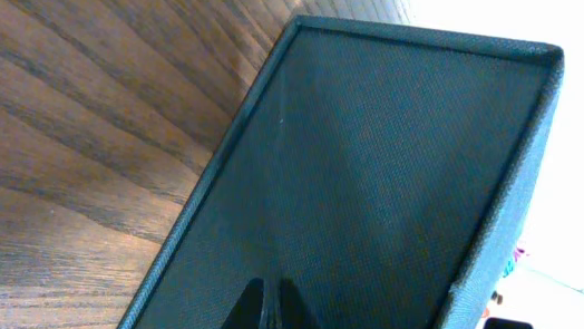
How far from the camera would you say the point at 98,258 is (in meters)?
0.103

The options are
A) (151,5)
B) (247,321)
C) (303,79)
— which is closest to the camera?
(247,321)

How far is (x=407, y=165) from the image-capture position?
3.74 inches

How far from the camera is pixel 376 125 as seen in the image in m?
0.102

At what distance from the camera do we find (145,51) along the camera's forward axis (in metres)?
0.093

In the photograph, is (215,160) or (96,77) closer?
(96,77)

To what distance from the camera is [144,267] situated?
11.8cm

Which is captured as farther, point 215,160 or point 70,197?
point 215,160

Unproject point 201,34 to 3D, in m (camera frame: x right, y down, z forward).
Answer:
(-0.027, -0.038, 0.104)

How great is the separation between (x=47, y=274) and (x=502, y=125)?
122 millimetres

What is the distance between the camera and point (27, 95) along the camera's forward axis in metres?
0.075

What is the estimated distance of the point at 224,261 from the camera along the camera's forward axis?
0.363ft

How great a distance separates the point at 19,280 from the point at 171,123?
5.7 cm

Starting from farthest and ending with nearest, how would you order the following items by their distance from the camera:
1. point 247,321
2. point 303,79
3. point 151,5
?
point 303,79, point 151,5, point 247,321

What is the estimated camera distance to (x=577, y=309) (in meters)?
1.862

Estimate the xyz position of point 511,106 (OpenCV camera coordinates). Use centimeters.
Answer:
(5.2, -1.4, 8.9)

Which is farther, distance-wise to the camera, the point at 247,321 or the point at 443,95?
the point at 443,95

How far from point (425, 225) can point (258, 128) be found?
2.42 inches

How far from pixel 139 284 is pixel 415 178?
0.094 meters

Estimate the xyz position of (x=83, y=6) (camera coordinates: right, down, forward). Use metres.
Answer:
(-0.047, -0.035, 0.078)

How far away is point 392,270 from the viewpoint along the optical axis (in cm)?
8.8

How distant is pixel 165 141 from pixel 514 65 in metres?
0.096

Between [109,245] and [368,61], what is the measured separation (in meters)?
0.096
